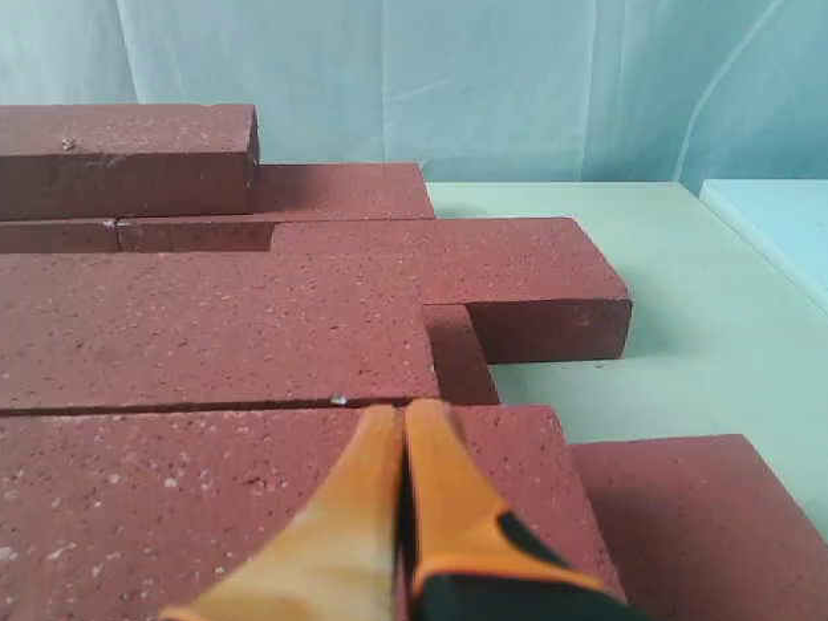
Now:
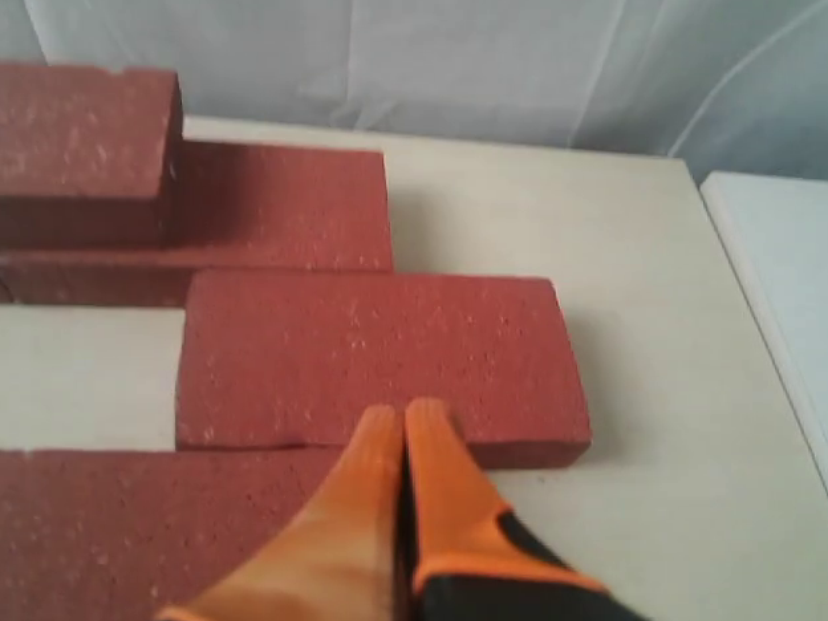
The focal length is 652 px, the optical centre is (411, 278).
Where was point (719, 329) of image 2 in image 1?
[741, 271]
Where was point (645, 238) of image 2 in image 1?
[657, 223]
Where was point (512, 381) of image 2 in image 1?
[551, 269]
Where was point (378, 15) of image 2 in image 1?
[404, 84]
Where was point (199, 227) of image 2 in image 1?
[276, 202]
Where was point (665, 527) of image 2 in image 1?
[726, 394]
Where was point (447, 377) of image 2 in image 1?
[493, 268]
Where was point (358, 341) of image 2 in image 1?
[413, 252]
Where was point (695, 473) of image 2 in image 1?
[746, 358]
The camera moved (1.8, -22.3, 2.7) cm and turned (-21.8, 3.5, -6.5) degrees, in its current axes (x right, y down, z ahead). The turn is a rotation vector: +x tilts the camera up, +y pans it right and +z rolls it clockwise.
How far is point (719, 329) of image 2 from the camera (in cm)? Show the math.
In image 1: (741, 271)
Lens distortion: small
Corrected for the turn = (741, 271) rotated by (21.8, -3.5, 6.5) degrees = (726, 52)
Shift in y = 52 − 329 = -277 px
Pixels from centre = 52 − 278 = -226 px
Depth = (focal length × move down − pixels from centre × move ahead) ÷ shift = (652 × (-22.3) − (-226) × 2.7) ÷ (-277) = (-14539.6 − (-610.2)) ÷ (-277) = -13929.4 ÷ (-277) = 50.3 cm
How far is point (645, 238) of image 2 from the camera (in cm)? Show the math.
In image 1: (657, 223)
Lens distortion: small
Corrected for the turn = (657, 223) rotated by (21.8, -3.5, 6.5) degrees = (655, -14)
Shift in y = -14 − 238 = -252 px
Pixels from centre = -14 − 278 = -292 px
Depth = (focal length × move down − pixels from centre × move ahead) ÷ shift = (652 × (-22.3) − (-292) × 2.7) ÷ (-252) = (-14539.6 − (-788.4)) ÷ (-252) = -13751.2 ÷ (-252) = 54.6 cm
